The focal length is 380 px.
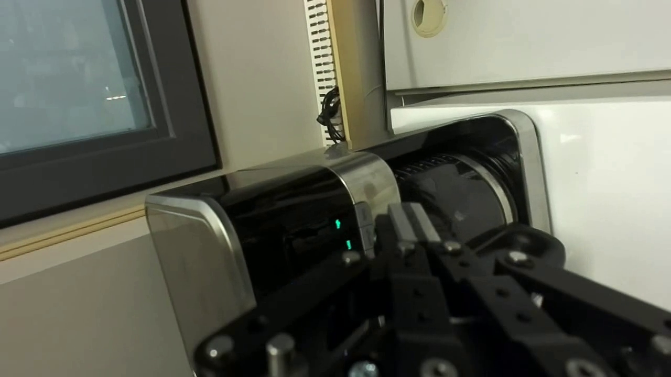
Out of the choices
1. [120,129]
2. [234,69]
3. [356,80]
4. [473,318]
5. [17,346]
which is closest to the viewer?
[473,318]

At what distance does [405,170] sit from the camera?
1.253ft

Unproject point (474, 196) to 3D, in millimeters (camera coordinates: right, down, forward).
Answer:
(137, 6, 383)

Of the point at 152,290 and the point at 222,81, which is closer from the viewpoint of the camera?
the point at 152,290

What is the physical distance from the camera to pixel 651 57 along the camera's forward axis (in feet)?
1.49

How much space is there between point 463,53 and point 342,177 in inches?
18.52

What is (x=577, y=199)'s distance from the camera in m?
0.40

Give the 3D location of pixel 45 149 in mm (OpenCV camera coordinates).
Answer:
(-350, -49, 464)

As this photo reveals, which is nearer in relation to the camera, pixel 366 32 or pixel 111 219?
pixel 111 219

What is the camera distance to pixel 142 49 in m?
0.51

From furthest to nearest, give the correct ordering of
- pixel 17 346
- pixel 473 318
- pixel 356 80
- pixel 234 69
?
pixel 356 80
pixel 234 69
pixel 17 346
pixel 473 318

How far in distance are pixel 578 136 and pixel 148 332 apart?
0.53m

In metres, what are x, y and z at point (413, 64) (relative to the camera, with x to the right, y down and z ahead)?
(0.140, -0.230, 0.703)

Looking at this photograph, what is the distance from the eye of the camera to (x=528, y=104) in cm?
42.7

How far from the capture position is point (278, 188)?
9.62 inches

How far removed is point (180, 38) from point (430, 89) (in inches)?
16.84

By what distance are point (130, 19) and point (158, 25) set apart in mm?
32

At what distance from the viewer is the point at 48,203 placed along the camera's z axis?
1.542ft

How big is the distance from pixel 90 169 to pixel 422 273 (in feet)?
1.68

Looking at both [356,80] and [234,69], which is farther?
[356,80]

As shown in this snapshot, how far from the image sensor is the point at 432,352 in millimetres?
76

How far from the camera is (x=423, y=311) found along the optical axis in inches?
3.58

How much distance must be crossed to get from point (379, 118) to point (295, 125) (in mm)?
190
